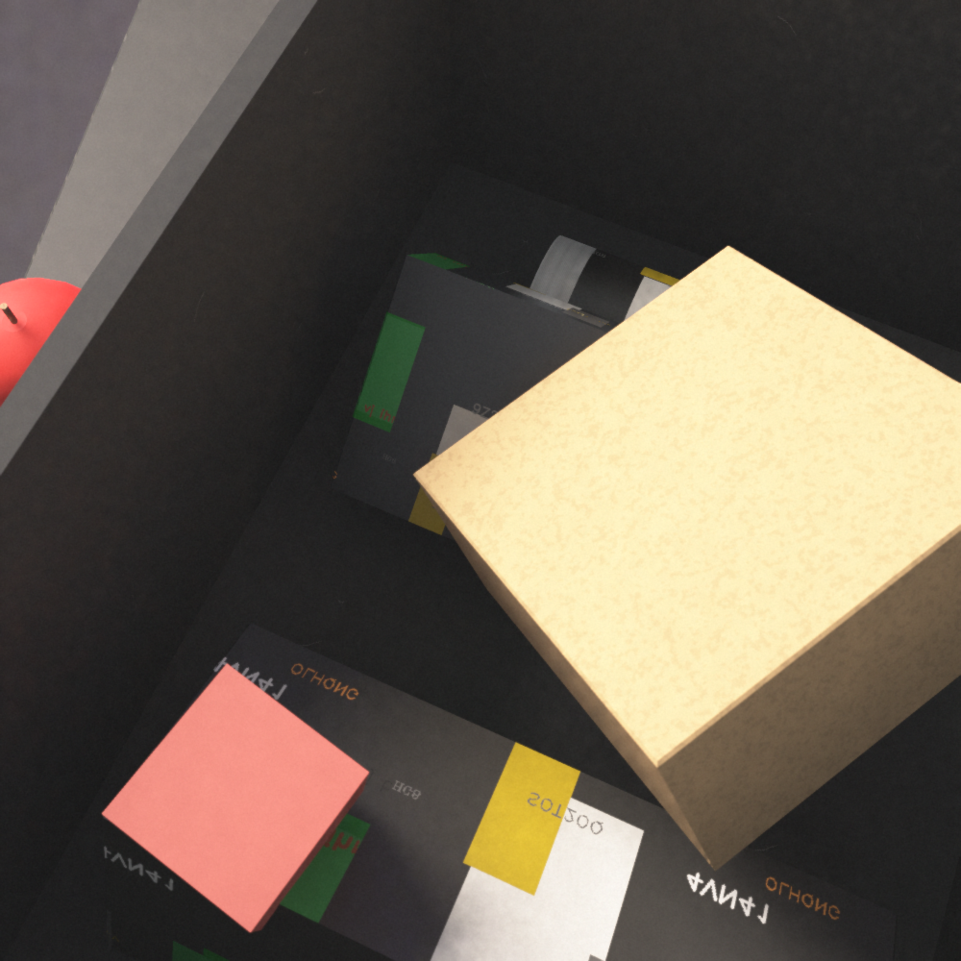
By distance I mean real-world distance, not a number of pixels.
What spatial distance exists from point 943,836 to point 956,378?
0.183 meters

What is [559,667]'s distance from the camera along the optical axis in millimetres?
294

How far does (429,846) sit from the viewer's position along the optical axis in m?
0.297

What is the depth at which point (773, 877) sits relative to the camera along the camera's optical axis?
312 millimetres

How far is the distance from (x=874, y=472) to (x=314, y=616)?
0.221 meters

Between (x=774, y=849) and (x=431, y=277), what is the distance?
0.228 metres

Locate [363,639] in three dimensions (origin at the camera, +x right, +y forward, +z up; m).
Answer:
(-0.043, 0.405, -0.058)

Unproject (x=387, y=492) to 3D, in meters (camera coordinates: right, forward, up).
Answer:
(-0.033, 0.391, -0.004)

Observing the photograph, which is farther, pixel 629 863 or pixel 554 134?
pixel 554 134

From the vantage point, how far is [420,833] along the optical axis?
29.9 centimetres

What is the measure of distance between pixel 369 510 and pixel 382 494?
0.114ft

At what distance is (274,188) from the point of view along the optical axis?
32.5cm

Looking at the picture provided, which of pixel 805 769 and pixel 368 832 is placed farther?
pixel 368 832

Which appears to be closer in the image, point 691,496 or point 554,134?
point 691,496

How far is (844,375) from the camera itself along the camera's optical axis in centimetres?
27.9

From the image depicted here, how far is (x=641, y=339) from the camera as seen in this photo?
31.3cm

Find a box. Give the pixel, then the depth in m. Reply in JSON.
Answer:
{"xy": [726, 540], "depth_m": 0.260}

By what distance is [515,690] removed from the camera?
1.309ft
